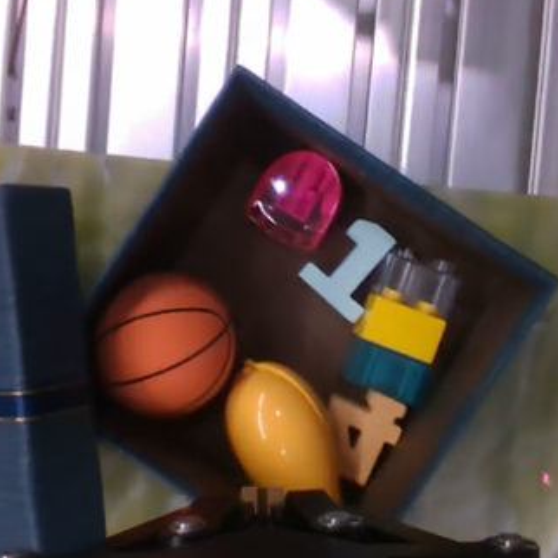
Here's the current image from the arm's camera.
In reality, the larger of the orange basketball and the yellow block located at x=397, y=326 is the orange basketball.
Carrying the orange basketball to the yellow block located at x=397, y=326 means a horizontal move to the right in the frame.
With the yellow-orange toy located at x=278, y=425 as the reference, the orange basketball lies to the left in the picture.
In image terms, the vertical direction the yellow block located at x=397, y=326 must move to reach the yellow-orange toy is down.
